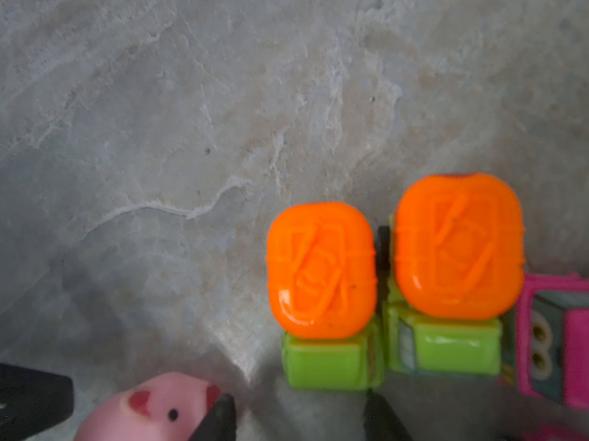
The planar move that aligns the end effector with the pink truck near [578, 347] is 58 mm to the right and 39 mm up.
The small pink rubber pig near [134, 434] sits 47 mm from the gripper's fingertips.
